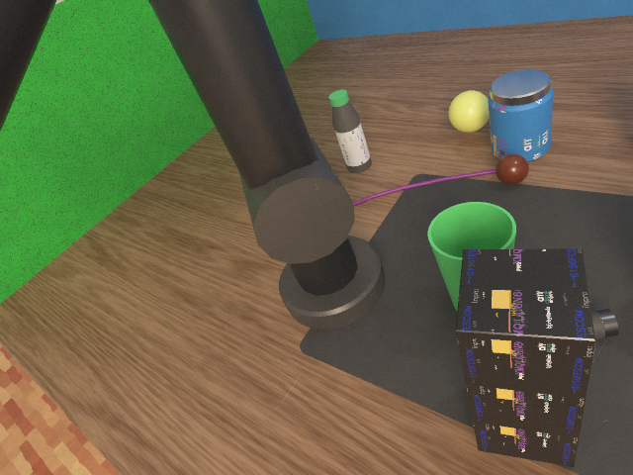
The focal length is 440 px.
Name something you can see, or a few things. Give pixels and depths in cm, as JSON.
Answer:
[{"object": "box", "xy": [525, 349], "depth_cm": 26.6}, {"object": "bottle", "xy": [349, 133], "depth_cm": 71.2}, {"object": "ball", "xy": [469, 111], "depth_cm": 70.1}]

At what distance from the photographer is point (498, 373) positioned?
0.293m

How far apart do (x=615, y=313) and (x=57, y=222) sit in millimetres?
931

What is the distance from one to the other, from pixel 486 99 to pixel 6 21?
2.164 ft

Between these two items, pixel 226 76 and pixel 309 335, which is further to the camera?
pixel 309 335

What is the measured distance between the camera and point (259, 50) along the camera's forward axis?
357 millimetres

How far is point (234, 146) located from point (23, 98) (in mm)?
612

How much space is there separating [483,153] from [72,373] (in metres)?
0.698

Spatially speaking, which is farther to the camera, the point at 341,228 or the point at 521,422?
the point at 341,228

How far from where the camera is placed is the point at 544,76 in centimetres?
59.3

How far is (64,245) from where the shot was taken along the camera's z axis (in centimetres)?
89.6

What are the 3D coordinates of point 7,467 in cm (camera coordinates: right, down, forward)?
(-119.3, 88.8, 169.7)

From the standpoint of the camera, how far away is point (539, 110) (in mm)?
588

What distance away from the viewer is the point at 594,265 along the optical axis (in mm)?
489

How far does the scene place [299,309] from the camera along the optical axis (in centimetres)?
53.4

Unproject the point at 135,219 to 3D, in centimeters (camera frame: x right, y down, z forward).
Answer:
(-36.9, -3.7, 89.7)

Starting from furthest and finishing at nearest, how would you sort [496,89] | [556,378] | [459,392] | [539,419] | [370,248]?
[496,89] → [370,248] → [459,392] → [539,419] → [556,378]

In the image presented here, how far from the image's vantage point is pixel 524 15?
96.5cm
